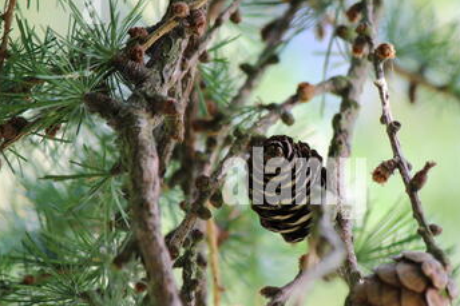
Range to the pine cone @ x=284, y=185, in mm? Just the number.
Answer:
332
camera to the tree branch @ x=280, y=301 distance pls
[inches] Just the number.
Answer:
12.0
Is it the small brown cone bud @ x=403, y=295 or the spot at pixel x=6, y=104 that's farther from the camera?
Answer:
spot at pixel x=6, y=104
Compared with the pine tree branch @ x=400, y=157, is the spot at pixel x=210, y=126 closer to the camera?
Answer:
No
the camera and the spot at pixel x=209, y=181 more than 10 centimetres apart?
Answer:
Yes
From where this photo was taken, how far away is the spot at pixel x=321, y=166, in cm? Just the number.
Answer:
34.1
